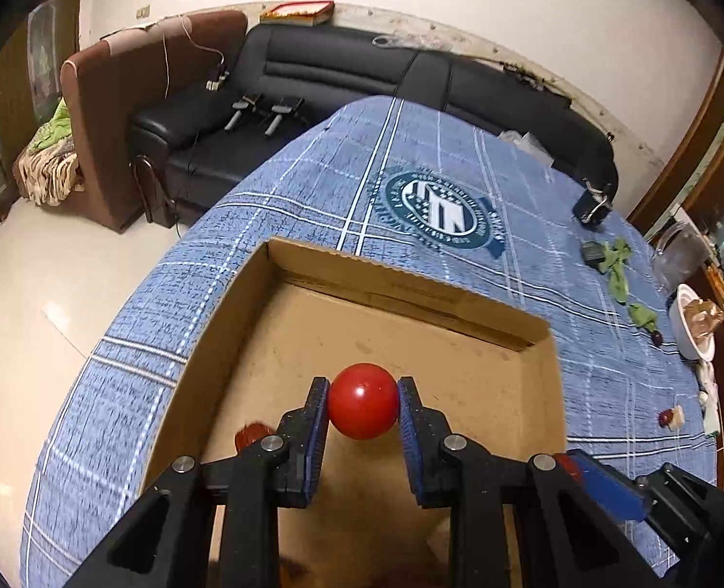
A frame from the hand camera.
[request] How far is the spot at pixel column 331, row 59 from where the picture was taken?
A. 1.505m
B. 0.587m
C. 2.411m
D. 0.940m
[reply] D
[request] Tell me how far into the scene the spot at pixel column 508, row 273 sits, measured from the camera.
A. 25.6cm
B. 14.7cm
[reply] A
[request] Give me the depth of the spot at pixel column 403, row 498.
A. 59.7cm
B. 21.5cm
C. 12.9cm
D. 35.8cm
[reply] C
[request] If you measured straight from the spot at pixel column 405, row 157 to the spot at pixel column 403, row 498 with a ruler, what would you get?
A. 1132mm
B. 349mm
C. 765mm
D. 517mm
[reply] B
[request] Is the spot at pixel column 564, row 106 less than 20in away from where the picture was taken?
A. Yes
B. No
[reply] B
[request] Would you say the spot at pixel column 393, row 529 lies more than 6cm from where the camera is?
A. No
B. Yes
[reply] B
